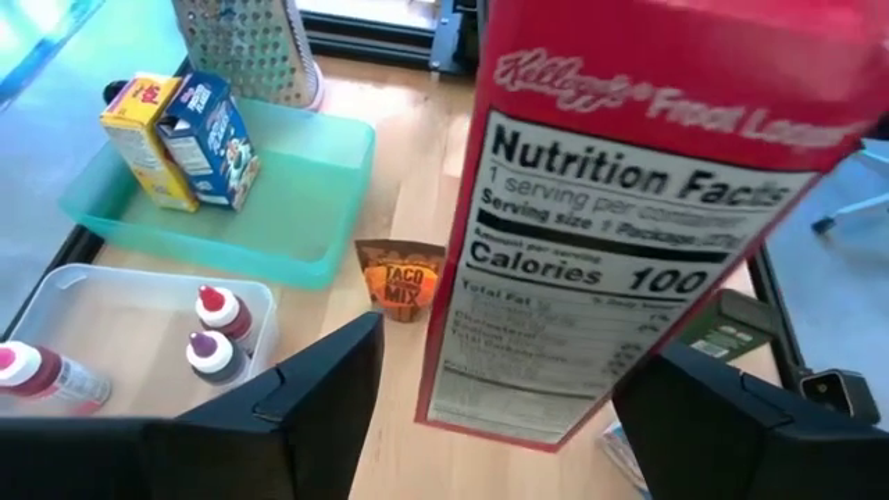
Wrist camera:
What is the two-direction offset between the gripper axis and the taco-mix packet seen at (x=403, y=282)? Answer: left 5.1 cm, down 10.2 cm
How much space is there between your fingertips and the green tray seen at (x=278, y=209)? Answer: 44.5 cm
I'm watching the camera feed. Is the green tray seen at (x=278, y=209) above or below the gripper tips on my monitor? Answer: above
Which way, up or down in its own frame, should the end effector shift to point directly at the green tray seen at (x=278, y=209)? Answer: down
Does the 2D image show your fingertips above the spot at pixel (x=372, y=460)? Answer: yes
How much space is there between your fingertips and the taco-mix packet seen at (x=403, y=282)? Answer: 28.9 cm
